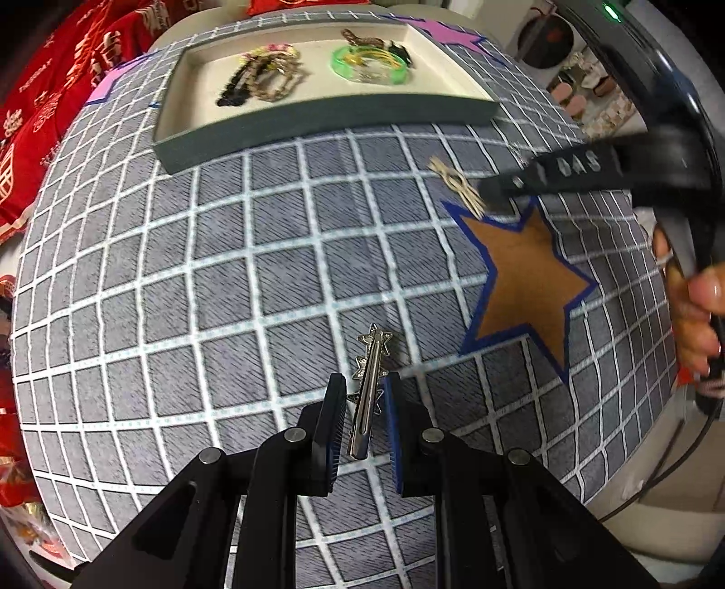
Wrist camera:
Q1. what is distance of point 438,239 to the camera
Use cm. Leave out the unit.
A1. 17.0

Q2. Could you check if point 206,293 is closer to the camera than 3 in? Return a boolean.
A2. false

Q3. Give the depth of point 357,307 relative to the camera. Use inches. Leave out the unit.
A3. 6.0

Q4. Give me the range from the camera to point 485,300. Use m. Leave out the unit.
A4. 0.166

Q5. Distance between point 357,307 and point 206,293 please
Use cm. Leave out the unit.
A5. 8.6

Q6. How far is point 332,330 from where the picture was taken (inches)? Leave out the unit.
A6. 5.8

